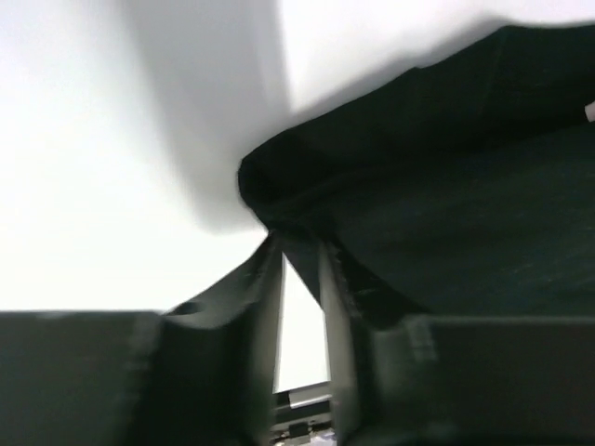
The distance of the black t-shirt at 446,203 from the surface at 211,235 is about 10.7 cm.
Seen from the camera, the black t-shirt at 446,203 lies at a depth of 16.4 cm.
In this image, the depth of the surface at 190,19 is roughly 10.6 cm.
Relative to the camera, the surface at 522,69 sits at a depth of 13.4 cm.
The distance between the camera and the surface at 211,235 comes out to 16.2 cm.
